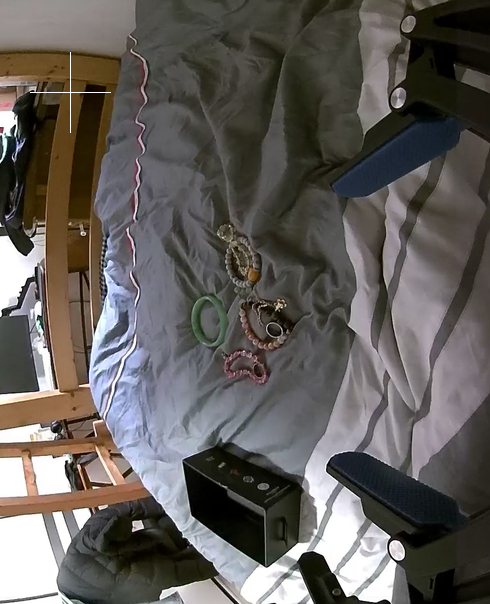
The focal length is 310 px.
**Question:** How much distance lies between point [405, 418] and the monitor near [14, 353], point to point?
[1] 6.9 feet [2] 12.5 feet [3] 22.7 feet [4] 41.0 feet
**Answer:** [1]

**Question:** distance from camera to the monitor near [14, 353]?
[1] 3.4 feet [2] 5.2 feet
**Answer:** [2]

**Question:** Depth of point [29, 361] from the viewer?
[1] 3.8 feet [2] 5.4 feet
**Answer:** [2]

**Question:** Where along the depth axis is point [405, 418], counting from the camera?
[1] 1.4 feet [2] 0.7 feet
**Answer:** [2]

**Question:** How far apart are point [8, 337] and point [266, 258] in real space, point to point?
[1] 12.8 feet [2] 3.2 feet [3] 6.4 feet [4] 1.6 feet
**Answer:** [3]

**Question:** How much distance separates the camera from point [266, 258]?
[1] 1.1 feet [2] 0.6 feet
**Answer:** [1]

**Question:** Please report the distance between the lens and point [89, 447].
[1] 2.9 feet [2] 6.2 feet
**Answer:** [1]

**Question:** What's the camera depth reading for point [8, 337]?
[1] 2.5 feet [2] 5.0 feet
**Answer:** [2]

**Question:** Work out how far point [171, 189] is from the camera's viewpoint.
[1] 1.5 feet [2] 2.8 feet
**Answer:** [1]

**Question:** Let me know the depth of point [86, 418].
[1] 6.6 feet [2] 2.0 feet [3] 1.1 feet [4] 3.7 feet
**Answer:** [1]

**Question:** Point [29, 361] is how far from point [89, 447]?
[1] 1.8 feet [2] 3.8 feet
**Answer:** [2]

